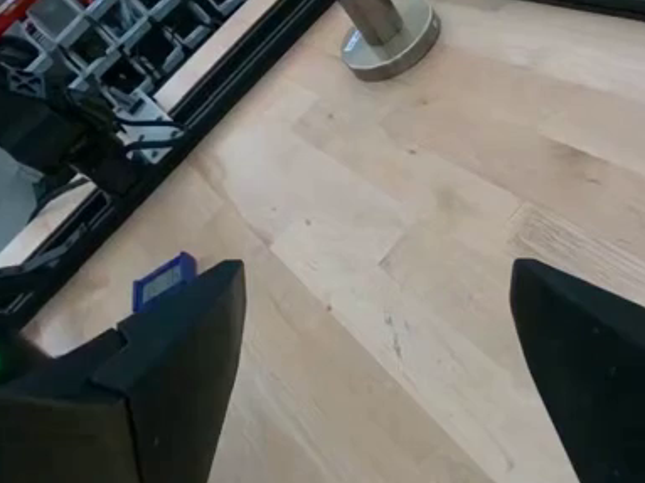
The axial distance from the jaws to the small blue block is 33.3cm.
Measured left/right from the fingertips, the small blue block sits 15.4cm left.
